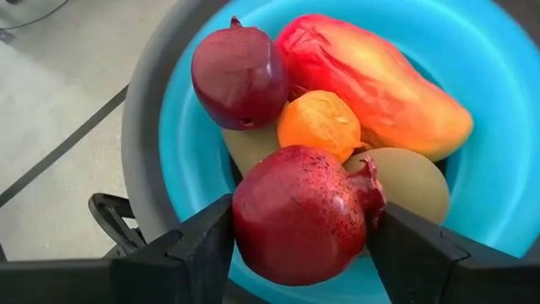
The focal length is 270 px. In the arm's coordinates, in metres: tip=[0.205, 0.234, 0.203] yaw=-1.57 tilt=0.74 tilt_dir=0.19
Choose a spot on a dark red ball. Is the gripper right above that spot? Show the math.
Dark red ball: pixel (300, 214)
Going straight down, the gripper lands at: (297, 202)
Error right in the picture ≈ 0.003 m
Error up in the picture ≈ -0.009 m
Picture right, in the arm's axes = (cos(yaw), sin(yaw)) = (cos(-1.57), sin(-1.57)) = (0.001, -1.000)
Picture up, in the arm's axes = (-sin(yaw), cos(yaw)) = (1.000, 0.001)
Move = error right × picture right + error up × picture up = 0.003 × (0.001, -1.000) + (-0.009) × (1.000, 0.001) = (-0.009, -0.003) m
New position = tip + move = (0.205, 0.234) + (-0.009, -0.003) = (0.196, 0.231) m
Length of the move = √((-0.009)² + (-0.003)²) = 0.009 m
Lined up (within 0.02 m)? 0.009 < 0.02, so yes
